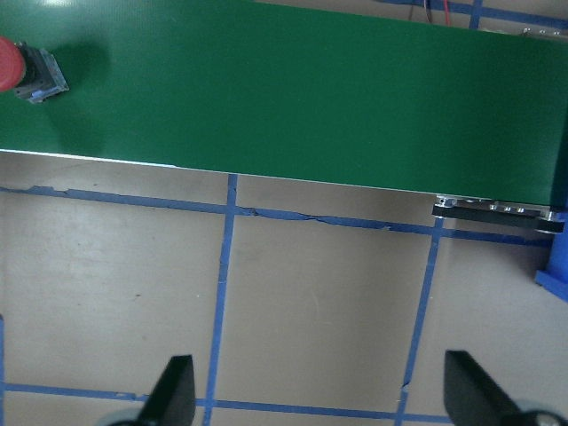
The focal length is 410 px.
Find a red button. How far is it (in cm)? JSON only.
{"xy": [12, 66], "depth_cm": 30.0}
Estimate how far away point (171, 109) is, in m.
0.366
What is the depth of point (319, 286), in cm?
47.9
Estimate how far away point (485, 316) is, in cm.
49.7
